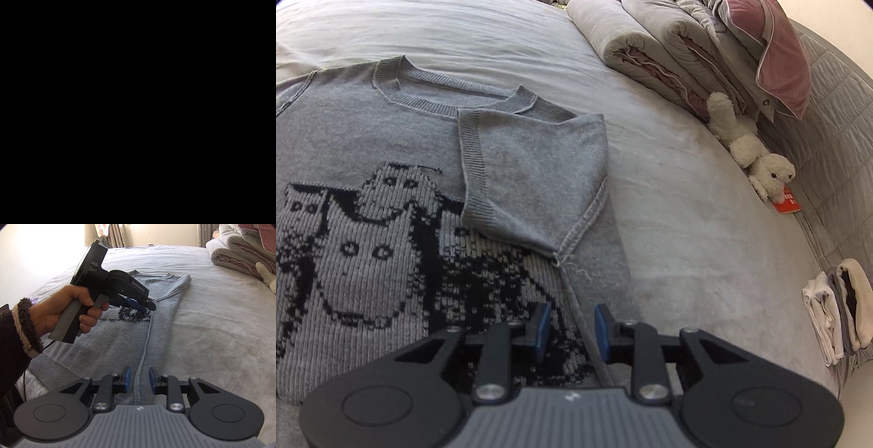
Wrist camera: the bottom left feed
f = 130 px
The point at (210, 279) is at a depth of 42 centimetres.
Seen from the camera, the point at (132, 389) lies at a depth of 19 centimetres.
The point at (209, 271) is at a depth of 49 centimetres.
The point at (210, 279) and the point at (45, 376) sit about 63 centimetres from each other.
The point at (235, 337) has a depth from the camera of 22 centimetres.
Measured point to point, the point at (209, 271) and the point at (101, 391) are 65 centimetres apart.
The range offset of the point at (180, 273) beyond the point at (45, 376) is 26 centimetres.
